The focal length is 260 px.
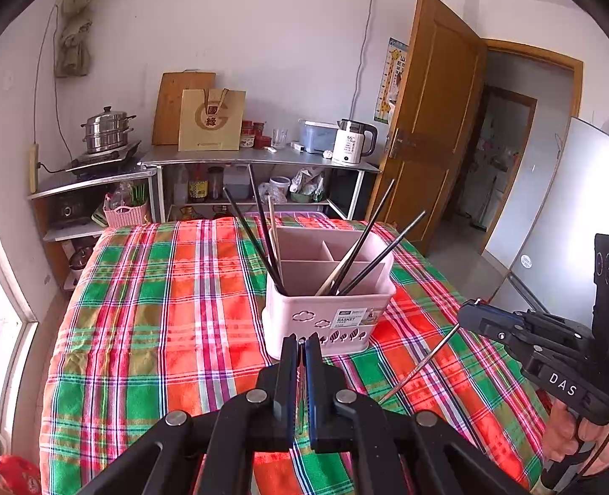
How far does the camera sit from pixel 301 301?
0.27 m

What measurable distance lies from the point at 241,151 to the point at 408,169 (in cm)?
97.2

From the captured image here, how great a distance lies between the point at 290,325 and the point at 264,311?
0.316 ft

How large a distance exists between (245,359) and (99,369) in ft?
0.66

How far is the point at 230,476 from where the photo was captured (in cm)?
4.1

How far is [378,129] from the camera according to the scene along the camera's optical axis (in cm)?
168.9

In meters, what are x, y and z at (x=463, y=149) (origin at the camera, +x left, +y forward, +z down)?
(-1.186, 1.590, -0.774)

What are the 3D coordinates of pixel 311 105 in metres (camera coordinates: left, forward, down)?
(-0.047, 1.468, -0.905)

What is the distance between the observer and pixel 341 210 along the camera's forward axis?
5.164 ft

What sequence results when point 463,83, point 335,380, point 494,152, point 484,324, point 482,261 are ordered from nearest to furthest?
point 335,380 < point 484,324 < point 463,83 < point 482,261 < point 494,152

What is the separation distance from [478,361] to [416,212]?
1.53 m

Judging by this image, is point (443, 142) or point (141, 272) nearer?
point (141, 272)

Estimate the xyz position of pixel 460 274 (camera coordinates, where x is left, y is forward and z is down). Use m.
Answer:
(-1.447, 2.081, 0.216)

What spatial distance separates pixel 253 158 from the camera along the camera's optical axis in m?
1.14

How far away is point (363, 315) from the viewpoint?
0.995ft

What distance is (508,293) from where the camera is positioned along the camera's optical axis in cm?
86.3

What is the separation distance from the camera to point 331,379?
3.30 inches

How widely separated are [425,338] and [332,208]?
1.35 meters

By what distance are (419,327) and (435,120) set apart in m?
1.45

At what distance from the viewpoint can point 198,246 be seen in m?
0.49

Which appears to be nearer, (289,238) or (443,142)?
(289,238)

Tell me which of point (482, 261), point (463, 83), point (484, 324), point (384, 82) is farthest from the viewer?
point (482, 261)

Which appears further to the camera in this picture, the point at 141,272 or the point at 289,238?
the point at 141,272
